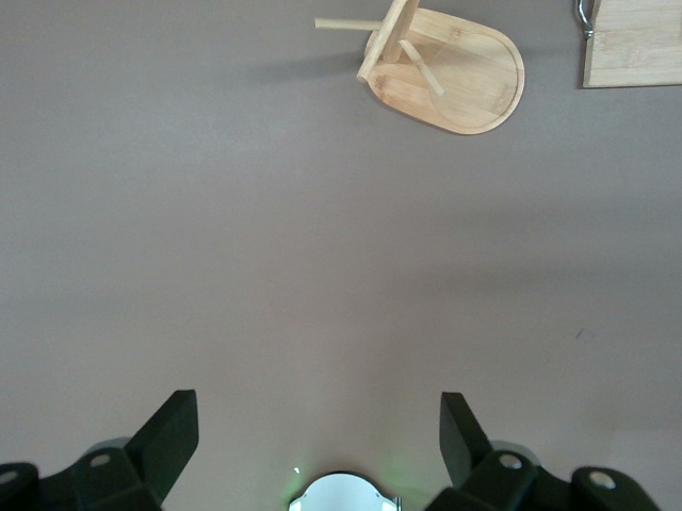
<question>Is the point at (505, 91) less than 30 cm from the camera?</question>
<answer>no</answer>
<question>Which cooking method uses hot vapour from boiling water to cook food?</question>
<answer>Steaming</answer>
<question>The tree at (442, 64) is how far from the camera (cm)?</question>
<answer>~54.9 cm</answer>
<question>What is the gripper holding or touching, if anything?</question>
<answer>Nothing</answer>
<question>Roughly how far is the point at (413, 95) from the tree at (442, 64) in the actual scene (cm)?</question>
<answer>~5.4 cm</answer>
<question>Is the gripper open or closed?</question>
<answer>The gripper is open.</answer>
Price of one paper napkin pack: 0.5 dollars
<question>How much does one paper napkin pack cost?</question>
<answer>One paper napkin pack costs 0.5 dollars.</answer>
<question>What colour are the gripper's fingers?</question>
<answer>Black</answer>
<question>Which is at a greater distance from the camera, the point at (600, 60) or the point at (110, 327)?</question>
<answer>the point at (110, 327)</answer>
